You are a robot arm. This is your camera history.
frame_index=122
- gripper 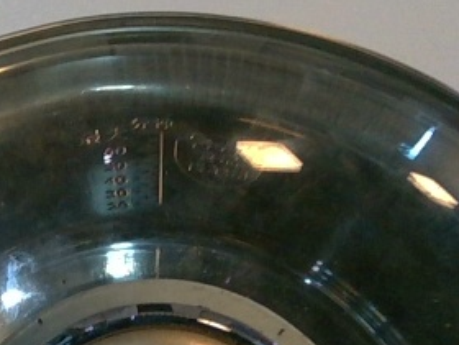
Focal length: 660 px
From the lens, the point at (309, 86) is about eighteen centimetres away.
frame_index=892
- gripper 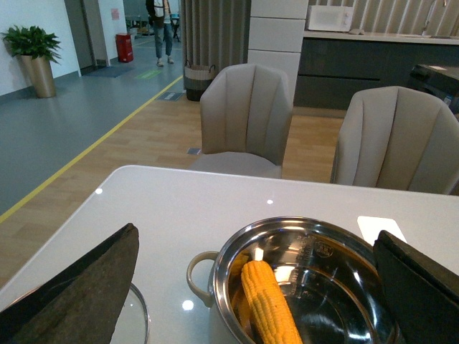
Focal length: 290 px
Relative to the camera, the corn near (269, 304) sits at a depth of thirty-six centimetres.
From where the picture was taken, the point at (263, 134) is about one hundred thirty-nine centimetres away.
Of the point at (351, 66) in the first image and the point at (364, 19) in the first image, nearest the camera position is the point at (351, 66) in the first image.
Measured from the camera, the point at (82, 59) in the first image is seventeen centimetres away.
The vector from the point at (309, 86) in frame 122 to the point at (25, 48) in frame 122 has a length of eight centimetres.
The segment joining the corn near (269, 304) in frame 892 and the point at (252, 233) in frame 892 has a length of ten centimetres.
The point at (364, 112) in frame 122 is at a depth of seventeen centimetres.
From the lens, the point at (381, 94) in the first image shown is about seventeen centimetres away.
